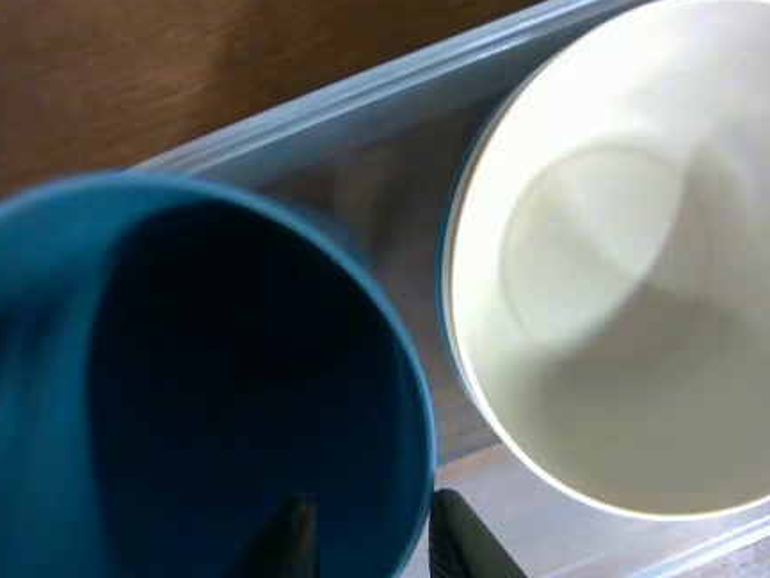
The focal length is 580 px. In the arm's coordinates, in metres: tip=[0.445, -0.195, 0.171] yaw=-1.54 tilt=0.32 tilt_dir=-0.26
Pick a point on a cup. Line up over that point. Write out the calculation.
Cup: at (690, 255)
Spot straight below the gripper: (341, 332)
Error right in the image ~ 0.150 m
Error up in the image ~ 0.037 m
Image right, in the arm's axes = (cos(yaw), sin(yaw)) = (cos(-1.54), sin(-1.54)) = (0.031, -1.000)
Image up, in the arm's axes = (-sin(yaw), cos(yaw)) = (1.000, 0.031)
Move = error right * image right + error up * image up = 0.150 * (0.031, -1.000) + 0.037 * (1.000, 0.031) = (0.042, -0.149) m
Target = tip + move = (0.445, -0.195) + (0.042, -0.149) = (0.487, -0.344) m
Length of the move = sqrt(0.042**2 + (-0.149)**2) = 0.155 m
Lined up before the move (within 0.02 m)? 0.155 >= 0.02, so no
